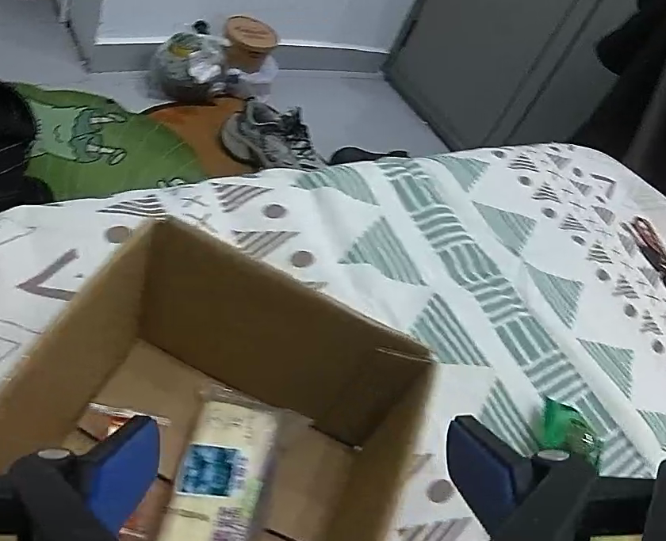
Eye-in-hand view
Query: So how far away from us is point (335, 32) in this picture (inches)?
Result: Maybe 62.9 in.
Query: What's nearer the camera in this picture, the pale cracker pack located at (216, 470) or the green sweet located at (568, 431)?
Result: The pale cracker pack, I think.
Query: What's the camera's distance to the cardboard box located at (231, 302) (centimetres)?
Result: Depth: 29.4 cm.
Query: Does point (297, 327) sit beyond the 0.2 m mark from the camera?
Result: yes
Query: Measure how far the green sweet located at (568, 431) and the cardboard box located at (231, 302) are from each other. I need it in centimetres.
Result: I get 24.8 cm.
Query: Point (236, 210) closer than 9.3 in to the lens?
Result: no
